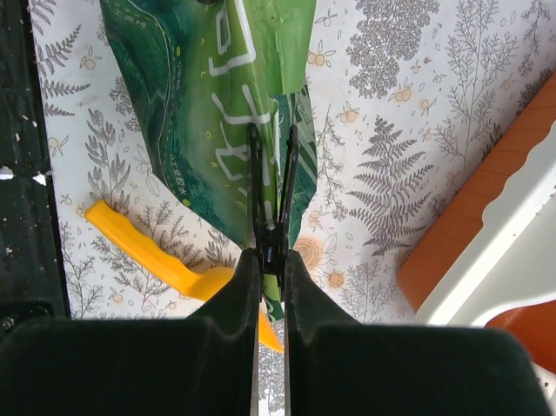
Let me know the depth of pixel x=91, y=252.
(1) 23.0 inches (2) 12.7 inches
(2)
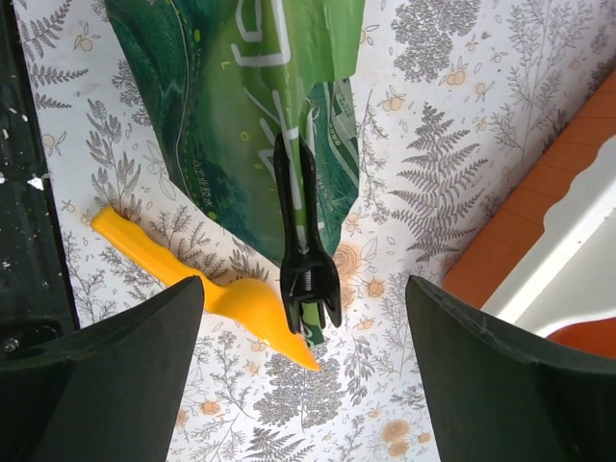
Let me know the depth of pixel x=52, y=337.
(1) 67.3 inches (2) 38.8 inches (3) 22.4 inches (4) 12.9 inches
(4)
